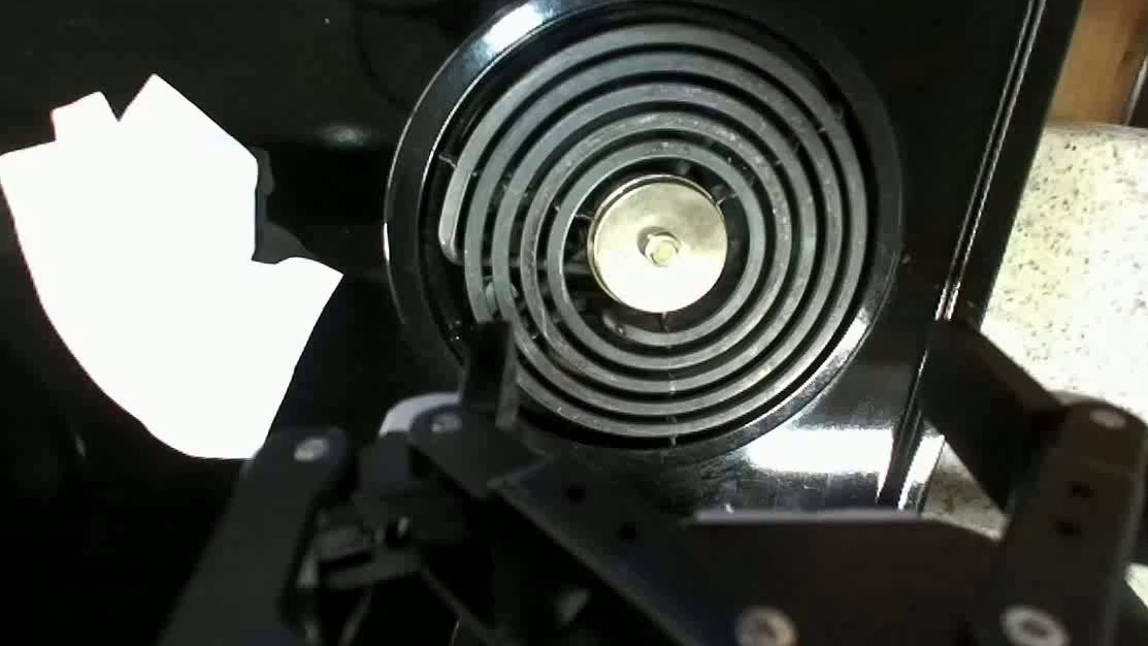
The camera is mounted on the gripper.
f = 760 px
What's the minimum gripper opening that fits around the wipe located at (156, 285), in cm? about 10.5 cm
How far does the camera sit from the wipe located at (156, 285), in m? about 0.328 m
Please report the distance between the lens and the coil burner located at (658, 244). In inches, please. about 13.0 in
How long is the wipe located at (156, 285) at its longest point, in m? about 0.153 m
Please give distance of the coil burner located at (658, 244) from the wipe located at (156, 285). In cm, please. about 21.8 cm
